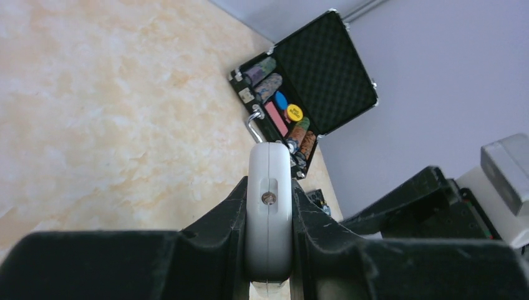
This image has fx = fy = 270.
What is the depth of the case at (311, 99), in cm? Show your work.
Actual span ≈ 30.2 cm
Edges: (277, 44), (331, 131)
Apparent span = √((331 - 277)² + (131 - 44)²) = 102 px
Depth = focal length × actual span / apparent span = 270 × 30.2 / 102 = 79.9 cm
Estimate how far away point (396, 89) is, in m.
0.84
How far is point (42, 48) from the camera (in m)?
0.30
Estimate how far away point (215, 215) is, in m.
0.09
